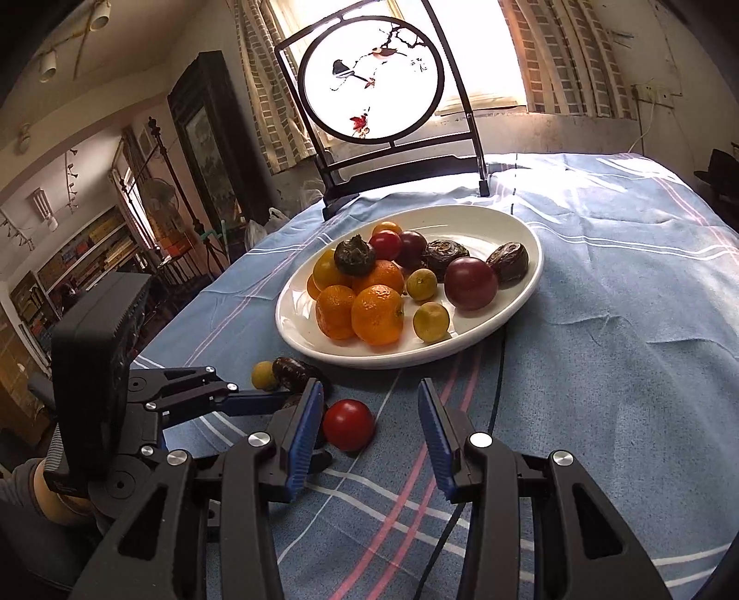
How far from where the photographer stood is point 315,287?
0.919 feet

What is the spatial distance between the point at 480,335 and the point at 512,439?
63 millimetres

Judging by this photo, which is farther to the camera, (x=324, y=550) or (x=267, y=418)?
(x=267, y=418)

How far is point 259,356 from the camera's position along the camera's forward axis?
0.269 metres

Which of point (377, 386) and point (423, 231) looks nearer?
point (377, 386)

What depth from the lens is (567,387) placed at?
13.5 centimetres

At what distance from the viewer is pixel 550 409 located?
0.427 feet

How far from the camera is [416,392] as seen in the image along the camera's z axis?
0.591ft

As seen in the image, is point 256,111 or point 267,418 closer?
point 267,418

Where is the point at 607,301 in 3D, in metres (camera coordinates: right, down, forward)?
(0.176, -0.010, 0.158)

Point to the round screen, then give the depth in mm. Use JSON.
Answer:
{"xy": [372, 76], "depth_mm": 417}

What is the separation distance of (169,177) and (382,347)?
2.453 metres

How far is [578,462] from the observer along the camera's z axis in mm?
60

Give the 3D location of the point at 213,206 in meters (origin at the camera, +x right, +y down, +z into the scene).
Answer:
(-1.122, -0.766, 1.689)

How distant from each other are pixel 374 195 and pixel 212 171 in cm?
151.1

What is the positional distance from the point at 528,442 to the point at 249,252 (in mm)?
584

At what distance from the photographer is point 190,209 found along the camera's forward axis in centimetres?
183.4

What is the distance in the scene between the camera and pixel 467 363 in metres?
0.184
